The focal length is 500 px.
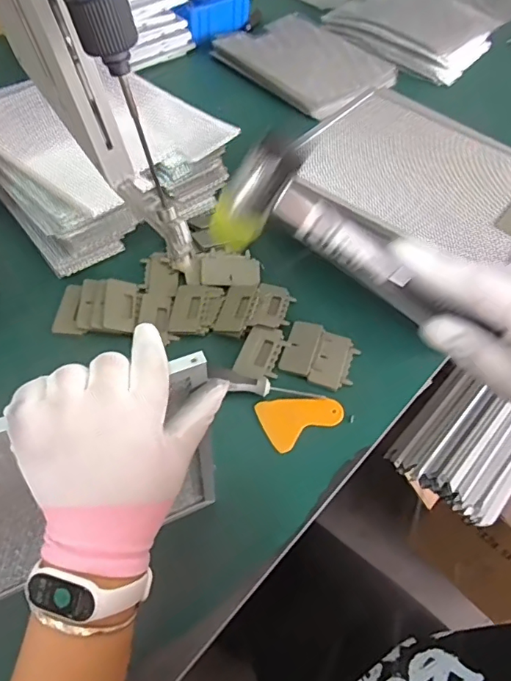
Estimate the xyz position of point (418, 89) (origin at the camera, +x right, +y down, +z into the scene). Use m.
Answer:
(0.357, -0.548, 1.102)

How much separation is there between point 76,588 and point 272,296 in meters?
0.495

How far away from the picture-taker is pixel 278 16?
1.230 meters

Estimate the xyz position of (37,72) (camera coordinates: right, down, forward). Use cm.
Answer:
(-12.7, -15.7, 30.0)

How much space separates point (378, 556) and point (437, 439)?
615 mm

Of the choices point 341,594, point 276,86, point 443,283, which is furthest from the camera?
point 276,86

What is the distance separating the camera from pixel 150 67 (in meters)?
1.121

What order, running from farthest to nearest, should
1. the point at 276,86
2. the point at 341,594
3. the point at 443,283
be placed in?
the point at 276,86 > the point at 341,594 > the point at 443,283

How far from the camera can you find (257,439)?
0.593 metres

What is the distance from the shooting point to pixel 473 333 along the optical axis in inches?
11.12

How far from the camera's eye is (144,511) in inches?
12.02

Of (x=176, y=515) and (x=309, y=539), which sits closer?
(x=176, y=515)

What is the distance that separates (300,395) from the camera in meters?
0.628

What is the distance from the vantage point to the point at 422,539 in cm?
97.7

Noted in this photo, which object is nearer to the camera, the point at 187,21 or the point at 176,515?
the point at 176,515

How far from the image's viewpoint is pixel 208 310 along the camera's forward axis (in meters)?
0.687

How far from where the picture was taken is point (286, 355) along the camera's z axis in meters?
0.663

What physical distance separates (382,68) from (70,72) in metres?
0.987

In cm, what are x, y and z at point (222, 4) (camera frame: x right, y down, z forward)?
(-7.4, -74.3, 113.4)

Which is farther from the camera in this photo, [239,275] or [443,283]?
[239,275]

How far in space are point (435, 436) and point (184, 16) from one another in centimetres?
99.4

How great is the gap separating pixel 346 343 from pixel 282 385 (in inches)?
4.27

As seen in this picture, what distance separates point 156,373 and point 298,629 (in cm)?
54.5
